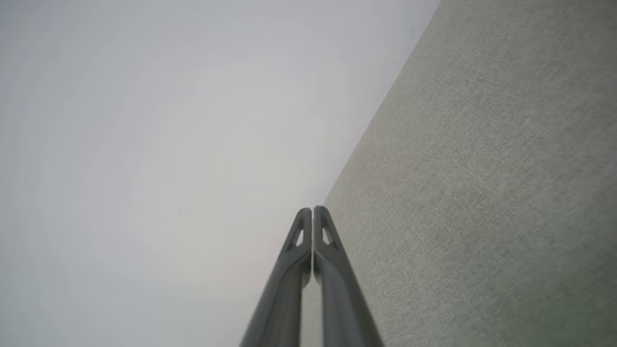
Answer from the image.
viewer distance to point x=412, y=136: 26.9 cm
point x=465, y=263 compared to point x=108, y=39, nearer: point x=465, y=263
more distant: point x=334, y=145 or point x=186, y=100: point x=334, y=145
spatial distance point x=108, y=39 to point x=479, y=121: 61.7 cm
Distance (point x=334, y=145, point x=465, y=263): 48.8 cm
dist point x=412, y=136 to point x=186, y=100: 47.7 cm
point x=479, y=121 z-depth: 18.7 cm
